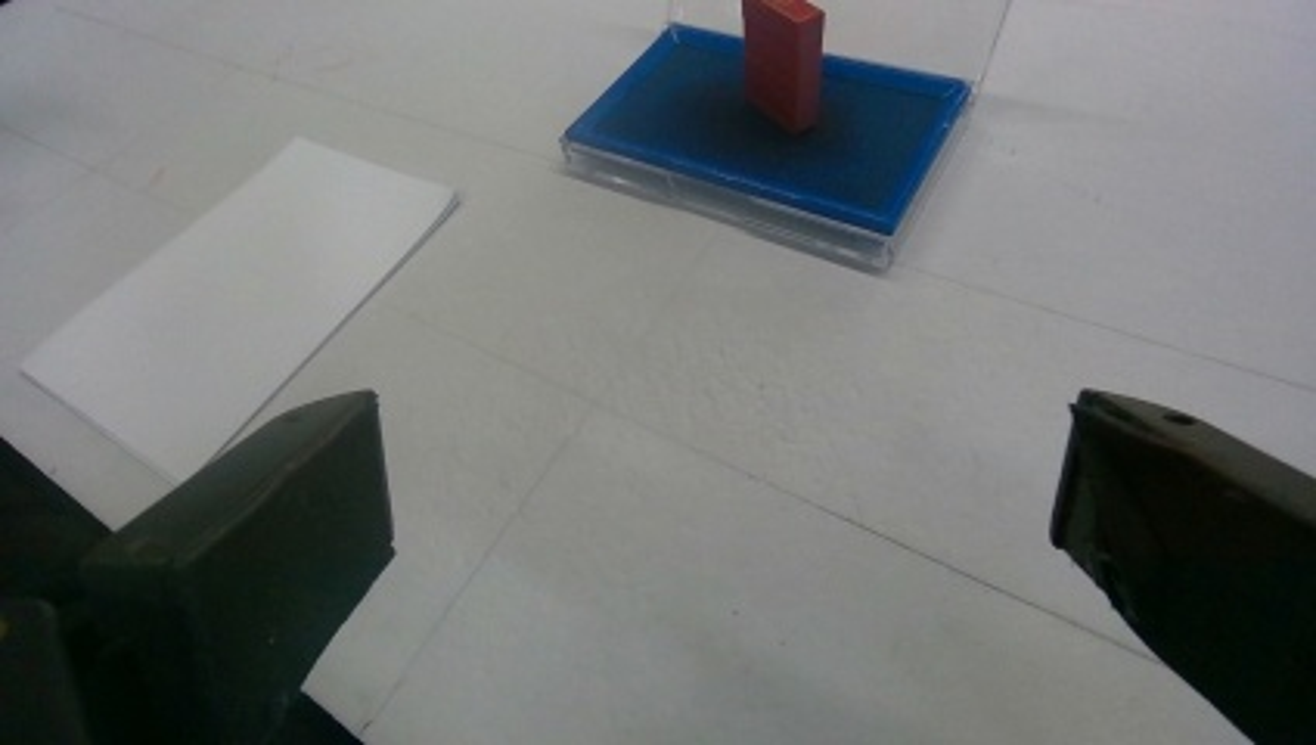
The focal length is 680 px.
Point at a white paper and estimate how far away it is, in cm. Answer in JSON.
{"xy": [166, 364], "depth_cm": 24.6}
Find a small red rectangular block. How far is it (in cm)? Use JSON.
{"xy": [786, 48], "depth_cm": 22.5}
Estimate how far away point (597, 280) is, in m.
0.24
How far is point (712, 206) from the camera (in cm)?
25.2
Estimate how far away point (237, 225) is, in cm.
28.8
